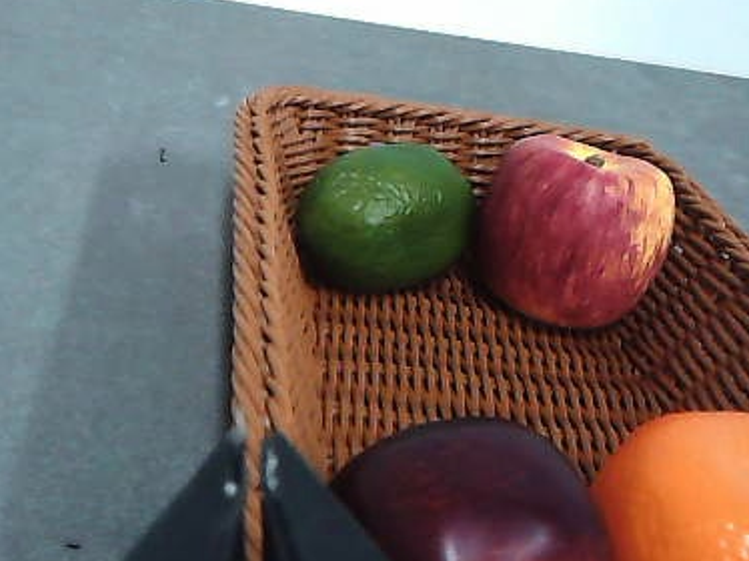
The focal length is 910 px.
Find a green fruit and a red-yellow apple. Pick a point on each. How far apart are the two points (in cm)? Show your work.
Green fruit: at (385, 211), depth ≈ 33.7 cm
Red-yellow apple: at (577, 215), depth ≈ 33.2 cm
Gap across the image ≈ 6.9 cm
Depth gap = 33.7 − 33.2 = 0.5 cm
Distance = √(gap across the image² + depth gap²) = √(6.9² + 0.5²) = 6.9 cm
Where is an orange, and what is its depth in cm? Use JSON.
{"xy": [741, 517], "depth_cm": 21.0}
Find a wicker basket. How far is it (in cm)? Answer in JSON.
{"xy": [337, 371], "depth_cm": 32.2}
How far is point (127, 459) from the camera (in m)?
0.287
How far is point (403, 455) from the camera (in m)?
0.212
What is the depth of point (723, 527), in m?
0.209
